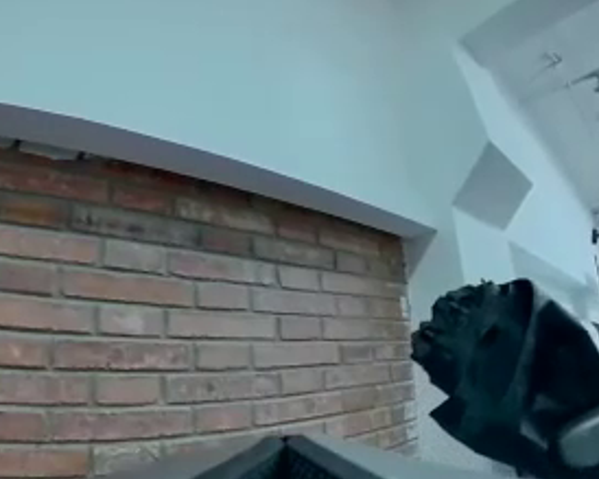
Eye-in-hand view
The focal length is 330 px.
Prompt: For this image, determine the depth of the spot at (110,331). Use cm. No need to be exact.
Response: roughly 48cm

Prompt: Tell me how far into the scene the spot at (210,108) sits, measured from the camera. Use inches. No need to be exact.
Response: roughly 23in

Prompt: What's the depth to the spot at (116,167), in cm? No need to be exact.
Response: roughly 58cm

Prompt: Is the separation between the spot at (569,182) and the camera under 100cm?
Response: nope

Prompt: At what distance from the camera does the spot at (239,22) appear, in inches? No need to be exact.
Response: roughly 28in

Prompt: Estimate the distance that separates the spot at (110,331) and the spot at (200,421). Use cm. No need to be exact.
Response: roughly 23cm

